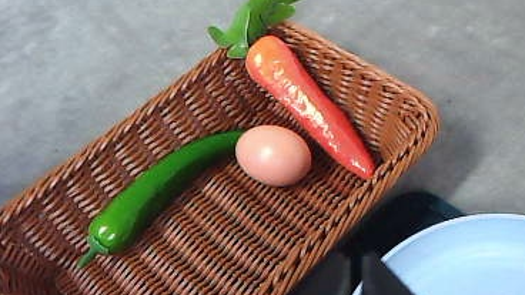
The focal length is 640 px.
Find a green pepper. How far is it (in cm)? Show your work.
Pixel: (157, 191)
Edge pixels: (78, 261), (222, 131)
Apparent span = sqrt((222 - 78)**2 + (261 - 131)**2) = 194 px
Actual span ~ 13.9 cm
Depth = focal length * actual span / apparent span = 640 * 13.9 / 194 = 45.9 cm
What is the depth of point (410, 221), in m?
0.459
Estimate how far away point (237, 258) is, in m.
0.454
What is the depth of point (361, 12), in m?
0.632
